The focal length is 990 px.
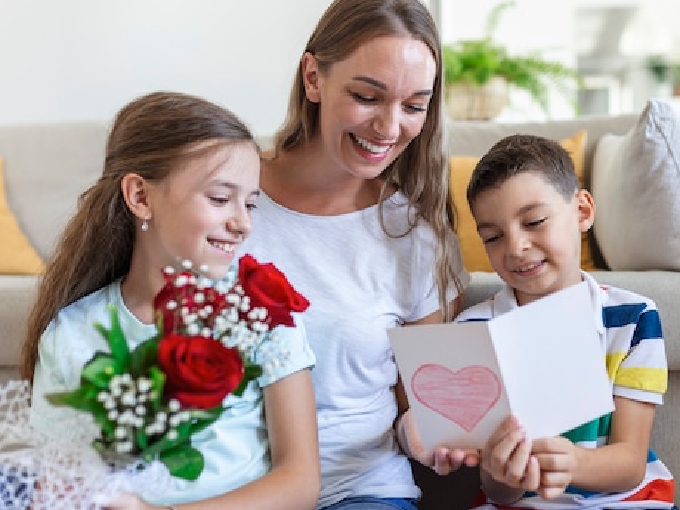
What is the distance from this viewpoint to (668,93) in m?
5.83

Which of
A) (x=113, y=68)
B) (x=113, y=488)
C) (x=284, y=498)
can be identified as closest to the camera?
(x=113, y=488)

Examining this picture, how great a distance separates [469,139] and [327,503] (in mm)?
1500

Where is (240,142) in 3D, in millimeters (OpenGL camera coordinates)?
(-127, 143, -1264)

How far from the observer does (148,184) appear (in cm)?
126

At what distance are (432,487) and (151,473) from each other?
964 millimetres

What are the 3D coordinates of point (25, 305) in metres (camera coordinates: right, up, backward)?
(-0.64, -0.10, -2.05)

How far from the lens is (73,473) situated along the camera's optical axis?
880 mm

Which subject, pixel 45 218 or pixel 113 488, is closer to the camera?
pixel 113 488

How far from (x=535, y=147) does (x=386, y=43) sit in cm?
27

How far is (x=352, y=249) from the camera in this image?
148cm

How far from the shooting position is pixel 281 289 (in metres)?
0.93

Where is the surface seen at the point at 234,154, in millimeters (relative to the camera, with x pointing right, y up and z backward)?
(-133, 126, -1246)

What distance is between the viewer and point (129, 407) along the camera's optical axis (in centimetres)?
87

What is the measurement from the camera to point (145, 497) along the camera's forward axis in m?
1.05

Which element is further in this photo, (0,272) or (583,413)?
(0,272)

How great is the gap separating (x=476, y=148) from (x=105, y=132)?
1079mm

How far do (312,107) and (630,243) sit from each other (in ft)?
2.69

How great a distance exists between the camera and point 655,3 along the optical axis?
5664 mm

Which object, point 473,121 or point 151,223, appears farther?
point 473,121

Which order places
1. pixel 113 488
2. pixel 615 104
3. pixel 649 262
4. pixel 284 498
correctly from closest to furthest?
pixel 113 488, pixel 284 498, pixel 649 262, pixel 615 104

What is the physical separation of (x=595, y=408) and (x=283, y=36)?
8.17 feet

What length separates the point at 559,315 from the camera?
1.12m
